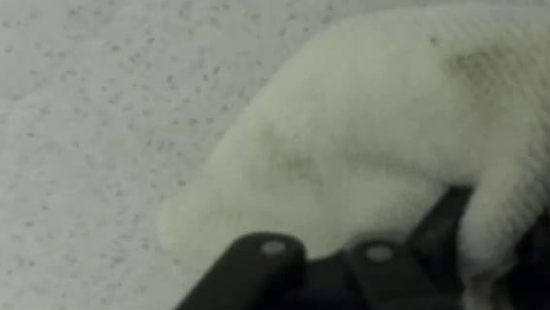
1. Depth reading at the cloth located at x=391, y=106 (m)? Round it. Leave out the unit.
0.16
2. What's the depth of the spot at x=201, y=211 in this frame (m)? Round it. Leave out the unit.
0.21
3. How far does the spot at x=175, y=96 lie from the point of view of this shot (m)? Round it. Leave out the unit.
0.22
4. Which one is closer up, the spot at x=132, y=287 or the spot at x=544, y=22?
spot at x=544, y=22
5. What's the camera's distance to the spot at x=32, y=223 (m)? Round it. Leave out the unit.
0.24
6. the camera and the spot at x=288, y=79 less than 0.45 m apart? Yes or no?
yes
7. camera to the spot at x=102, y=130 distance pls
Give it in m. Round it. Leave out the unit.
0.22
